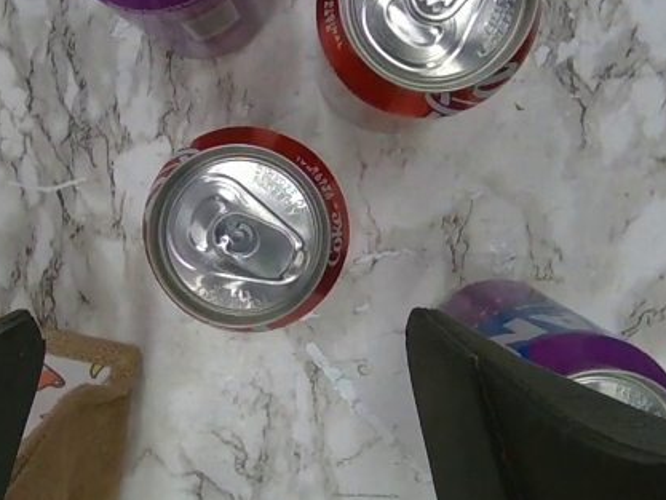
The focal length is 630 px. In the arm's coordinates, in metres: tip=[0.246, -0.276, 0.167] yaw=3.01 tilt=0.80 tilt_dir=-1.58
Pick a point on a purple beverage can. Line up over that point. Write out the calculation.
Purple beverage can: at (515, 317)
Going straight down, the gripper lands at: (243, 298)
Gap right in the picture ~ 0.092 m
Gap up in the picture ~ -0.013 m
Picture right, in the arm's axes = (cos(yaw), sin(yaw)) = (cos(3.01), sin(3.01)) = (-0.991, 0.131)
Picture up, in the arm's axes = (-sin(yaw), cos(yaw)) = (-0.131, -0.991)
Move = gap right * picture right + gap up * picture up = 0.092 * (-0.991, 0.131) + (-0.013) * (-0.131, -0.991) = (-0.089, 0.025) m
Goal = tip + move = (0.246, -0.276) + (-0.089, 0.025) = (0.157, -0.251) m
Length of the move = sqrt((-0.089)**2 + 0.025**2) = 0.092 m
Lined up before the move (within 0.02 m)? 0.092 >= 0.02, so no
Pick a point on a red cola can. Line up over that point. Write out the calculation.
Red cola can: at (427, 7)
Going straight down, the gripper lands at: (243, 298)
Gap right in the picture ~ 0.052 m
Gap up in the picture ~ 0.081 m
Picture right, in the arm's axes = (cos(yaw), sin(yaw)) = (cos(3.01), sin(3.01)) = (-0.991, 0.131)
Picture up, in the arm's axes = (-sin(yaw), cos(yaw)) = (-0.131, -0.991)
Move = gap right * picture right + gap up * picture up = 0.052 * (-0.991, 0.131) + 0.081 * (-0.131, -0.991) = (-0.062, -0.073) m
Goal = tip + move = (0.246, -0.276) + (-0.062, -0.073) = (0.184, -0.349) m
Length of the move = sqrt((-0.062)**2 + (-0.073)**2) = 0.096 m
Lined up before the move (within 0.02 m)? 0.096 >= 0.02, so no
